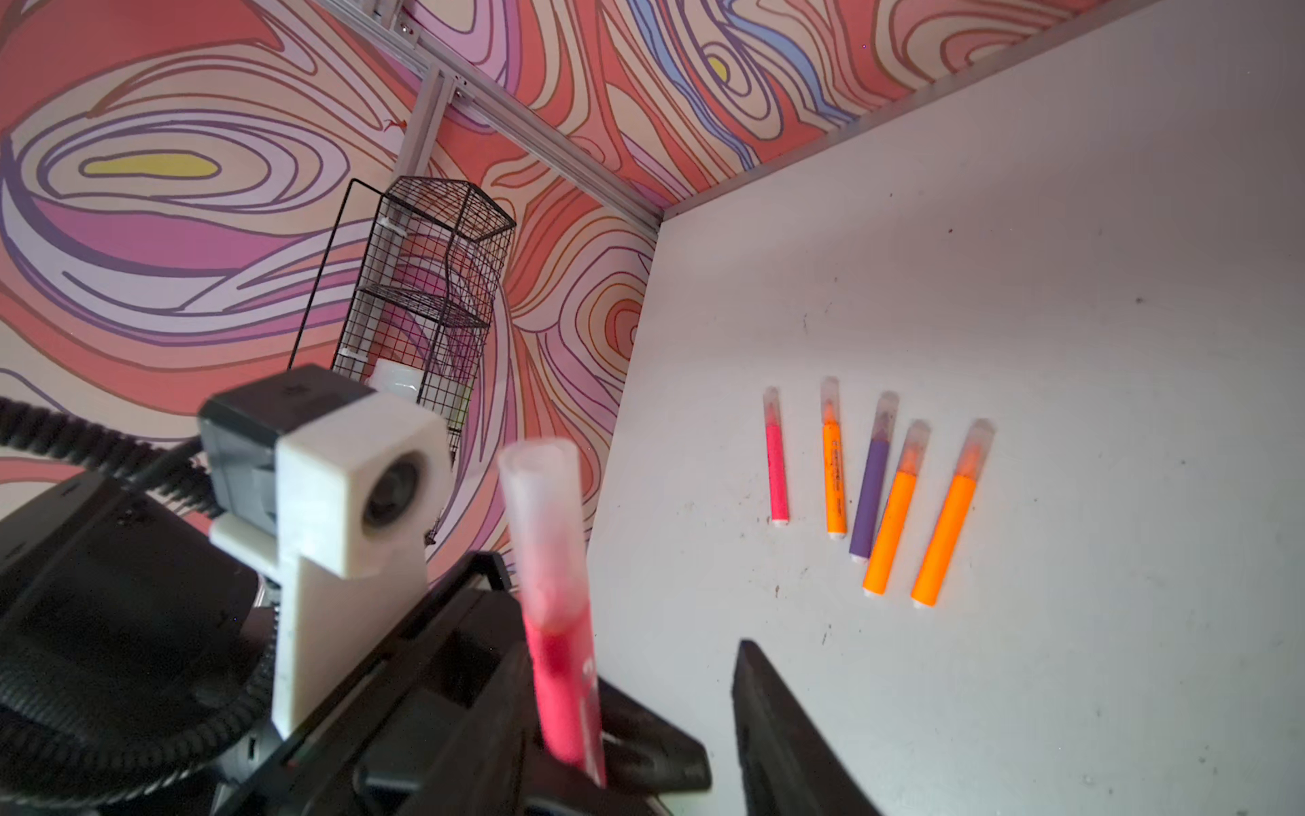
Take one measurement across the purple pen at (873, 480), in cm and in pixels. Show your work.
Real size ≈ 14.1 cm
Edge pixels: (858, 561), (890, 391)
Apparent size = sqrt((890 - 858)^2 + (561 - 391)^2) = 173 px
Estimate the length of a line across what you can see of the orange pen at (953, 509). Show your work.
Real size ≈ 13.8 cm
Edge pixels: (921, 604), (985, 420)
Apparent size = sqrt((985 - 921)^2 + (604 - 420)^2) = 195 px
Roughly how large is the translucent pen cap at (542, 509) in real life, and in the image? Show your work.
Real size ≈ 3.8 cm
Edge pixels: (537, 439), (551, 627)
Apparent size = sqrt((551 - 537)^2 + (627 - 439)^2) = 189 px
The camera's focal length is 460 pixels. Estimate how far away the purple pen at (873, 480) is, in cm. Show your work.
Depth = focal length * real size / apparent size = 460 * 14.1 / 173 = 37.5 cm
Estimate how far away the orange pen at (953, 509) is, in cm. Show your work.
Depth = focal length * real size / apparent size = 460 * 13.8 / 195 = 32.6 cm
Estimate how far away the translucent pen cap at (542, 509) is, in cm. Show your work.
Depth = focal length * real size / apparent size = 460 * 3.8 / 189 = 9.2 cm
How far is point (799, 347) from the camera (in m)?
0.49
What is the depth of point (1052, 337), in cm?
32.7
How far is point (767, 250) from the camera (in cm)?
56.7
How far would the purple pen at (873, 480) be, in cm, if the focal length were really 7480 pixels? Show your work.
Depth = focal length * real size / apparent size = 7480 * 14.1 / 173 = 609.6 cm
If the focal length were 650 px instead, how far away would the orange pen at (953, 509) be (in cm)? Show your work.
Depth = focal length * real size / apparent size = 650 * 13.8 / 195 = 46.0 cm
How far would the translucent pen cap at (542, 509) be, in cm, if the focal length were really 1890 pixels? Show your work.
Depth = focal length * real size / apparent size = 1890 * 3.8 / 189 = 38.0 cm
